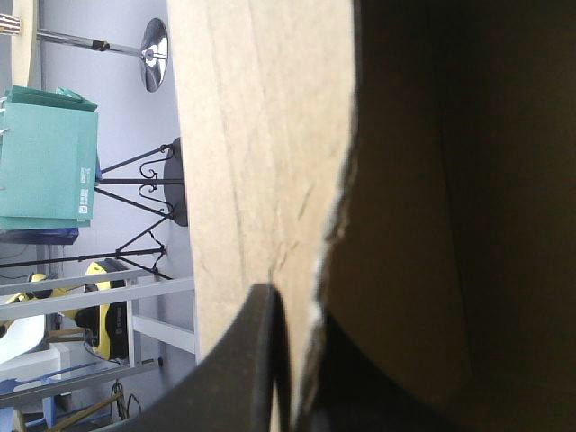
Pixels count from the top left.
If I'm looking through this camera, how far away is pixel (402, 404)? No need to be exact. Reply in plain English.

The range from the camera to pixel (402, 404) is 6 centimeters.

If I drew a straight line from pixel (279, 312) to pixel (168, 269), how long would it be? No need to be exact. Reply in plain English.

The estimated distance from pixel (168, 269) to pixel (279, 312) is 235 centimeters.

What is the distance between the camera and pixel (262, 363)? No need to be exact. Reply in plain English.

The picture puts pixel (262, 363) at a depth of 8 centimeters.

Of pixel (196, 396) and pixel (279, 312), which is a longer way from the camera? Reply in plain English.

Out of pixel (196, 396) and pixel (279, 312), the one further from the camera is pixel (279, 312).

Q: distance between pixel (402, 404) and pixel (363, 371)? No need to be exact. Reply in plain English.

The straight-line distance between pixel (402, 404) and pixel (363, 371) is 1 centimeter.

How far does the camera sit from pixel (262, 368)? No need to be exact. Reply in plain English.

The picture puts pixel (262, 368) at a depth of 8 centimeters.

